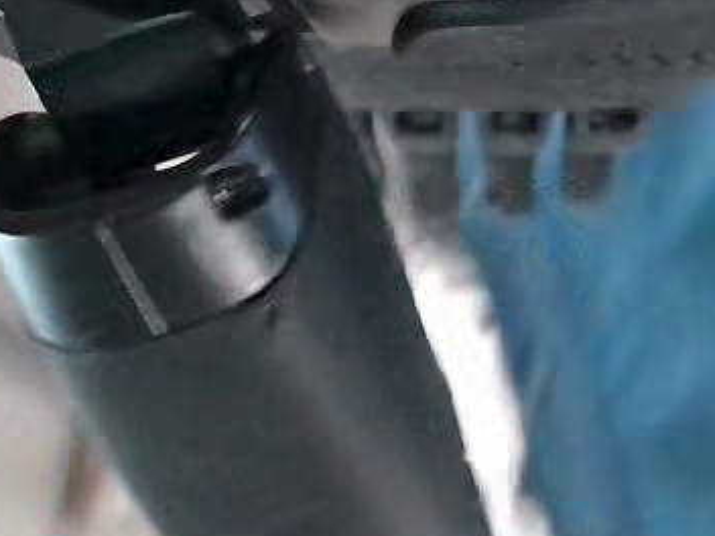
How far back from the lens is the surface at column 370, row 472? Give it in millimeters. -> roughly 71 millimeters
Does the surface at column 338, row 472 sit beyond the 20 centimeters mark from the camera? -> no
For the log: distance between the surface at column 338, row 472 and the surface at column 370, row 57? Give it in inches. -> roughly 1.9 inches
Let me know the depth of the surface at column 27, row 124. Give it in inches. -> roughly 2.6 inches
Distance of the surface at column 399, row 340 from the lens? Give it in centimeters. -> roughly 7.4 centimeters
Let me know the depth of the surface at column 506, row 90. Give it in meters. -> roughly 0.079 meters
